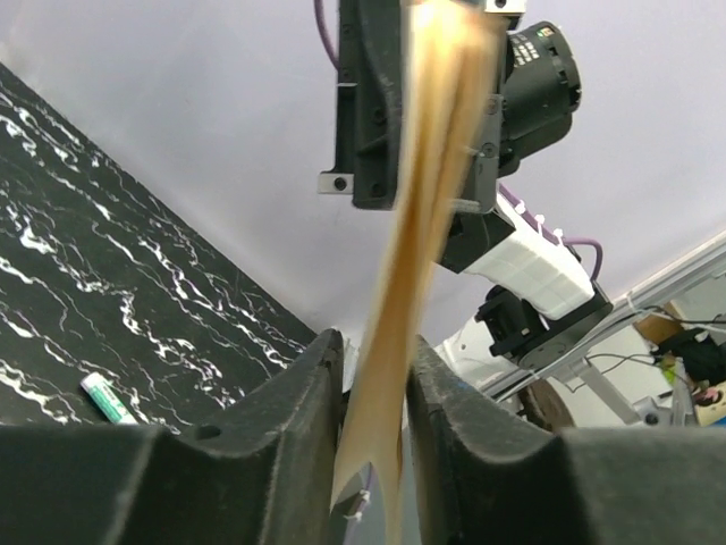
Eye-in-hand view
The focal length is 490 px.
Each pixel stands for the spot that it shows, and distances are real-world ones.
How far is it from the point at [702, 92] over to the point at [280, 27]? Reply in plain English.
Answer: As the crow flies, the point at [702, 92] to the point at [280, 27] is 0.602 meters.
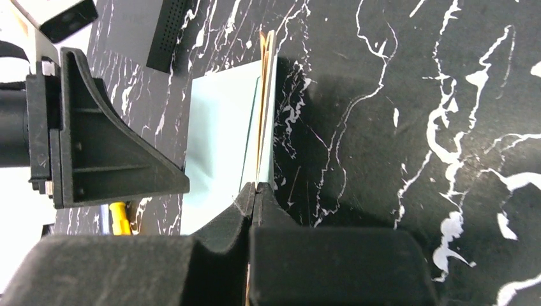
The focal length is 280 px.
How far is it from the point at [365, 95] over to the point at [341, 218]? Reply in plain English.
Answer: As the crow flies, the point at [365, 95] to the point at [341, 218] is 0.075 meters.
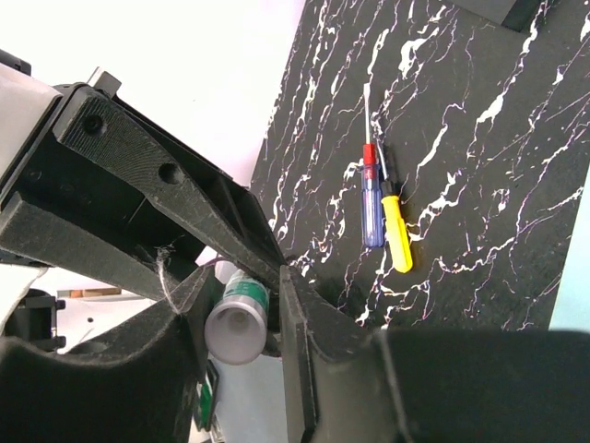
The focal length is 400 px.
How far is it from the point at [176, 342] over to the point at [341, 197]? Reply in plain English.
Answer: As the crow flies, the point at [176, 342] to the point at [341, 197] is 0.458 meters.
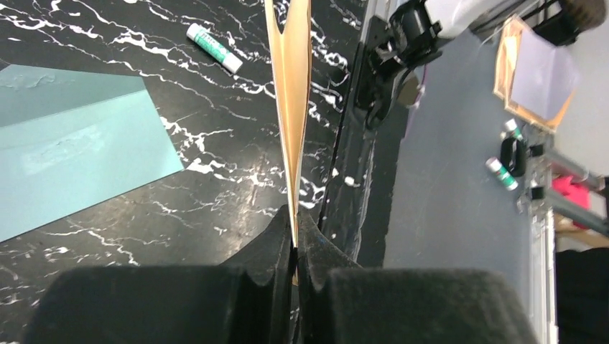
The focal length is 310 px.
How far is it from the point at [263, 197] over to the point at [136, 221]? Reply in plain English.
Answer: As the crow flies, the point at [263, 197] to the point at [136, 221] is 0.158 meters.
